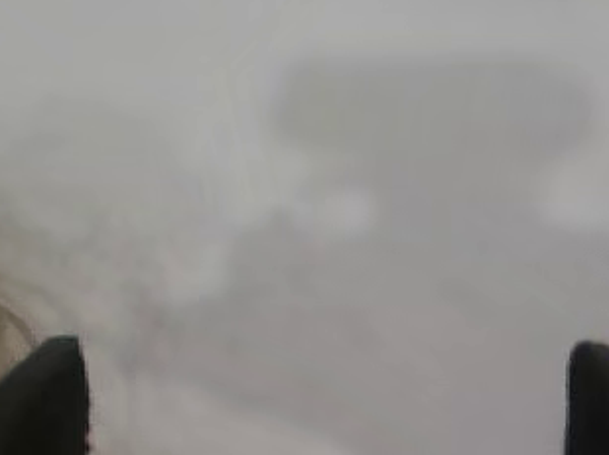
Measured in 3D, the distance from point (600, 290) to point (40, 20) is 7.2 inches.
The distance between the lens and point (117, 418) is 11.8 inches.
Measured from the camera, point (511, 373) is 11.2 inches away.
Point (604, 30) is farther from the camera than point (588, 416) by 6.7 inches.
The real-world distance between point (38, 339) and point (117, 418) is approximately 1.3 inches.
